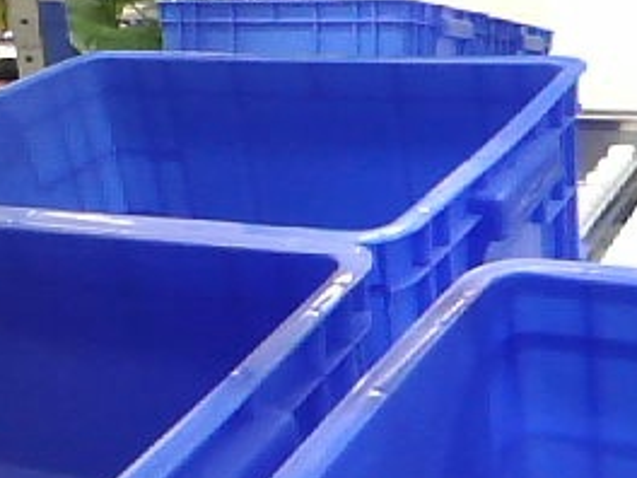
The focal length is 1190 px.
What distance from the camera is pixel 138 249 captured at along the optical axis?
0.594m

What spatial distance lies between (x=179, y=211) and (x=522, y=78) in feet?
1.064

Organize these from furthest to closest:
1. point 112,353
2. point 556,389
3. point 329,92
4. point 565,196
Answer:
point 329,92 → point 565,196 → point 112,353 → point 556,389

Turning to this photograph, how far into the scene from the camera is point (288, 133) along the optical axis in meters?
0.919

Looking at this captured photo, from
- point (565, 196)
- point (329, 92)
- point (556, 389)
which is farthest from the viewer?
point (329, 92)

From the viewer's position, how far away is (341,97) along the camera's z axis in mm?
885

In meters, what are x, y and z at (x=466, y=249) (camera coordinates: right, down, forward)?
(0.079, 0.006, 0.630)

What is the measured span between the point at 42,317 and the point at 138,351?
0.198 feet

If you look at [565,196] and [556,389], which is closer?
[556,389]

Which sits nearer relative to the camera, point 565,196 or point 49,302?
point 49,302

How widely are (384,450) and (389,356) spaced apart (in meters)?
0.043

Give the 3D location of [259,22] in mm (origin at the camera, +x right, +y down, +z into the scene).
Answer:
(-81, -300, 1684)

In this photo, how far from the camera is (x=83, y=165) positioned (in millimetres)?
969

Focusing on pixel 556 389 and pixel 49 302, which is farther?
pixel 49 302

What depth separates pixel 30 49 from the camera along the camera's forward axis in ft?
5.556

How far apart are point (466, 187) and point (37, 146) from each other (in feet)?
1.401

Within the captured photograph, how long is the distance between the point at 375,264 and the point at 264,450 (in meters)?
0.130

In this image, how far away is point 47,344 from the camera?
0.651 meters

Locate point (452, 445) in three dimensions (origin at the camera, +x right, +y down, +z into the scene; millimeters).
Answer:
(54, 83, 471)

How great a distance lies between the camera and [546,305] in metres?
0.499

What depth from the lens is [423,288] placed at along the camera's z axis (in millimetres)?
590

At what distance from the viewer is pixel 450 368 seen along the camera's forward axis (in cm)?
46.7

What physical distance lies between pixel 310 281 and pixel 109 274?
11.6 cm
